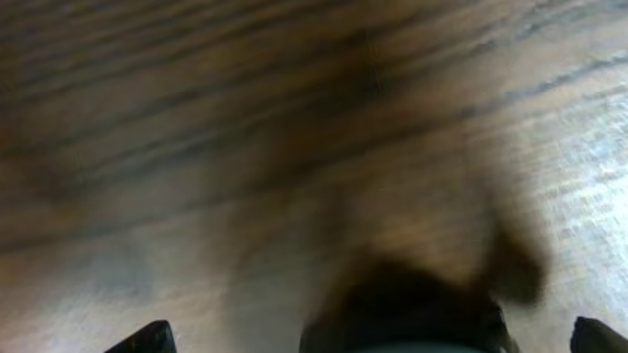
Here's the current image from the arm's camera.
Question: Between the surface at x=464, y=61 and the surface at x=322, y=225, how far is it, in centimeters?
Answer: 4.2

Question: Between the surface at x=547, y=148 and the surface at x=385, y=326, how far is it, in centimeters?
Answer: 4.4

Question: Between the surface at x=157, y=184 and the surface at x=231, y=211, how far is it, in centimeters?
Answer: 1.5

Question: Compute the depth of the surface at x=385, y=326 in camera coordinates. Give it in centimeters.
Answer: 8.8

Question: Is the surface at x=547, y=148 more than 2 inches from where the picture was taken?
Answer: Yep.

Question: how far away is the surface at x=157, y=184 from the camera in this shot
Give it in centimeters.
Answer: 9.9

